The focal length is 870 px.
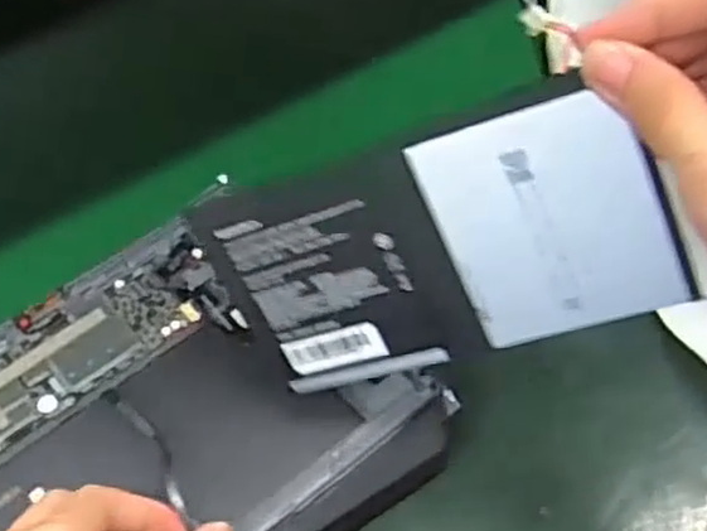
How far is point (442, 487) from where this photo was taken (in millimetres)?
419

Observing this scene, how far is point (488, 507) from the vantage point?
415 mm

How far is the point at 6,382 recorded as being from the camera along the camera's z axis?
0.410 metres

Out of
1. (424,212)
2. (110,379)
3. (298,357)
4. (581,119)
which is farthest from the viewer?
(110,379)

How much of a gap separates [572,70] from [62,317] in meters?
0.276

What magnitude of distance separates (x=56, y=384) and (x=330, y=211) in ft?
0.563

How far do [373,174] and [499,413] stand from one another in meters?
0.181

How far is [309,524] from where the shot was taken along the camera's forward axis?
368mm

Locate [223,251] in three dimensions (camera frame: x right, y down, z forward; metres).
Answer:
(-0.051, -0.005, 0.349)

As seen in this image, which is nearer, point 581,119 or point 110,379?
point 581,119

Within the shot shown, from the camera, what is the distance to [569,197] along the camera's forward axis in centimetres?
29.4

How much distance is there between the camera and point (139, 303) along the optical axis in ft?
1.424

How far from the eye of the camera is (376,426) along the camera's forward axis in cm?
38.4

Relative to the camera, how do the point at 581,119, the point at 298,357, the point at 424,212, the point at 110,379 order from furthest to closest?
the point at 110,379 → the point at 298,357 → the point at 424,212 → the point at 581,119

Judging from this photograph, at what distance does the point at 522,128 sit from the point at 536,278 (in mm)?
58

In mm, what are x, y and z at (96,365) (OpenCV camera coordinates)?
(-120, 47, 411)

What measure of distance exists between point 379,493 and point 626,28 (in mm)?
220

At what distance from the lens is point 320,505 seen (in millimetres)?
370

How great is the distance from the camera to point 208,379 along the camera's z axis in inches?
17.21

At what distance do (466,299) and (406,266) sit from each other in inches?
1.01

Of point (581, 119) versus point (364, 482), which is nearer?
point (581, 119)

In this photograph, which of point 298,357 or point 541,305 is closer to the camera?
point 541,305

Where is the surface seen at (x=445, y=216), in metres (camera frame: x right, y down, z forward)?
(0.033, -0.017, 0.309)
